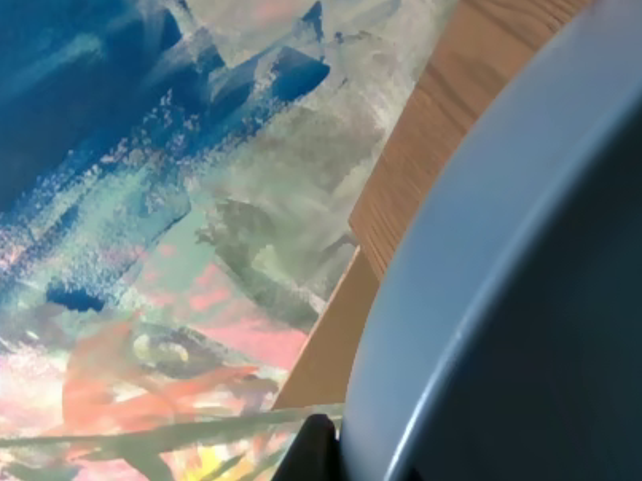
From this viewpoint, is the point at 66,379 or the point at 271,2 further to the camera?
the point at 66,379

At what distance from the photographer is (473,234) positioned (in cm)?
6.6

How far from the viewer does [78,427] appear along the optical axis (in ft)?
2.47

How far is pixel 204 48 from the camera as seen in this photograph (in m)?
0.45

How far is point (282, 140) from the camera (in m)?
0.53

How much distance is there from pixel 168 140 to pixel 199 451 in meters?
0.61

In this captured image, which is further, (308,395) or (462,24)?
(308,395)

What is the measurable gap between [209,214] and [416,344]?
0.52m

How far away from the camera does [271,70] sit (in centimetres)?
47.9

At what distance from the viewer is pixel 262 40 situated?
1.503 ft

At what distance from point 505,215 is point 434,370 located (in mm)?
21

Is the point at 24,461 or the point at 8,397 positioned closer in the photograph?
the point at 8,397

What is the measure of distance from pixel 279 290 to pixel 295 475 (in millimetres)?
615

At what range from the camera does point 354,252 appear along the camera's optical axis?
2.207 ft

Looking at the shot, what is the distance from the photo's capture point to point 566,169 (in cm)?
5.7

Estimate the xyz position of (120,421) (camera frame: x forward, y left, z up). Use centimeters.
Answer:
(76.9, 29.6, -26.8)

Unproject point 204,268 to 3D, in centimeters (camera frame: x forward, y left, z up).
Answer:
(61.6, 13.6, -3.3)
